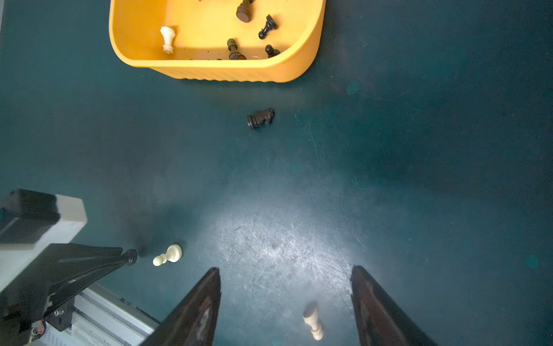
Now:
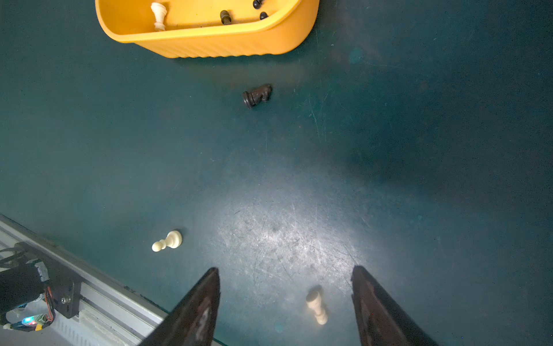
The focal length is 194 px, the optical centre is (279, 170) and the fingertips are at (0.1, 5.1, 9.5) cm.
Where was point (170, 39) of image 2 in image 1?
[182, 67]
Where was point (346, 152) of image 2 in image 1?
[343, 176]
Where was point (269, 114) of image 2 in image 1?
[271, 136]
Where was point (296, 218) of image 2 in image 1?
[295, 236]
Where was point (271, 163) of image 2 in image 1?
[272, 183]
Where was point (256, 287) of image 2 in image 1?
[255, 302]
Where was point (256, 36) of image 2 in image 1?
[263, 69]
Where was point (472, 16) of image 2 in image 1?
[456, 59]
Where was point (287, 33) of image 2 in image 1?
[292, 66]
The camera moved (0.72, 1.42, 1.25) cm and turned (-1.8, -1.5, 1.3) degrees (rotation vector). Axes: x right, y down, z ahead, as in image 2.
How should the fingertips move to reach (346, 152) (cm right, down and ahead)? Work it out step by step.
In image 1: (343, 176)
Lens distortion: small, but non-square pixels can throw off triangulation
Depth by eye ≈ 19.8 cm
Right of the camera = (x - centre x) * depth / focal length = (346 - 279) * 19.8 / 194 = 6.8 cm
Down from the camera = (y - centre y) * depth / focal length = (152 - 170) * 19.8 / 194 = -1.8 cm
Offset = (right, down, depth) - fingertips = (6.8, -1.8, 19.8) - (0.1, 5.1, 9.5) = (6.7, -6.9, 10.3) cm
Between the fingers? no
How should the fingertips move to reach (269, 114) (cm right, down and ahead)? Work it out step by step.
In image 1: (271, 136)
Lens distortion: small, but non-square pixels can throw off triangulation
Depth by eye ≈ 22.5 cm
Right of the camera ≈ -1.1 cm
Down from the camera ≈ -6.1 cm
Offset = (right, down, depth) - fingertips = (-1.1, -6.1, 22.5) - (0.1, 5.1, 9.5) = (-1.2, -11.2, 13.0) cm
Between the fingers? no
